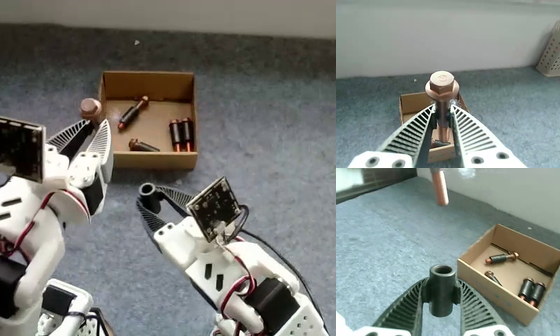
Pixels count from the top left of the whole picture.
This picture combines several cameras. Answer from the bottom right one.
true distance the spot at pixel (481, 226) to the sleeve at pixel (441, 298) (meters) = 0.37
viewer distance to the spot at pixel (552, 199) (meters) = 0.41
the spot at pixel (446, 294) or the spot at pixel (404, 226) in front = spot at pixel (446, 294)
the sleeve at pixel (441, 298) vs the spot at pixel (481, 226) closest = sleeve at pixel (441, 298)
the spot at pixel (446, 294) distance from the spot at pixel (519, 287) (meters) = 0.24
